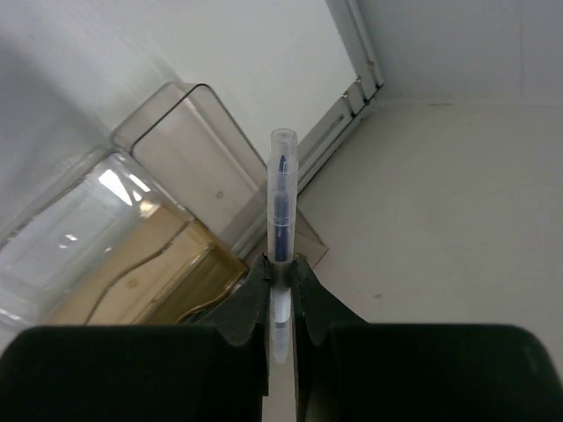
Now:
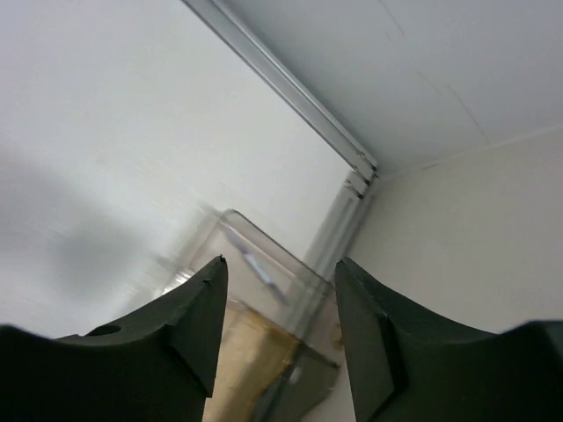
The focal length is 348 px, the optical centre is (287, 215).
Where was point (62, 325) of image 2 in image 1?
out of view
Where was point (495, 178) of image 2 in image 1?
[515, 141]
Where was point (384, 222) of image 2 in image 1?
[370, 154]
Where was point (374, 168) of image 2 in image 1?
[377, 86]
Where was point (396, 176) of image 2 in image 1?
[397, 103]
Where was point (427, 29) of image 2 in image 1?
out of view
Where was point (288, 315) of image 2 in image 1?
[239, 230]
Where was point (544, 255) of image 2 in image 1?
[548, 244]
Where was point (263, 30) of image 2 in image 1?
out of view
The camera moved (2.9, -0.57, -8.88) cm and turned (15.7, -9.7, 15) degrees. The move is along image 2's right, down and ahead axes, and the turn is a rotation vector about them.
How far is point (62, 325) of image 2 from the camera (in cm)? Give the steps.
Same point in image 1: out of view, so can't triangulate
Depth by eye ≈ 32.9 cm
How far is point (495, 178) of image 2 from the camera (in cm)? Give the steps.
Same point in image 1: (515, 141)
Lens distortion: small
With the camera's turn undone = (515, 141) rotated by (-15.7, 9.7, -15) degrees = (578, 164)
Parallax in x = 578 - 495 = 83 px
Pixels from centre = 578 - 287 = 291 px
Depth = (focal length · move right - pixels from centre · move ahead) / parallax = (348 · 2.9 - 291 · (-8.88)) / 83 = (1009.2 - (-2584.08)) / 83 = 3593.28 / 83 = 43.3 cm
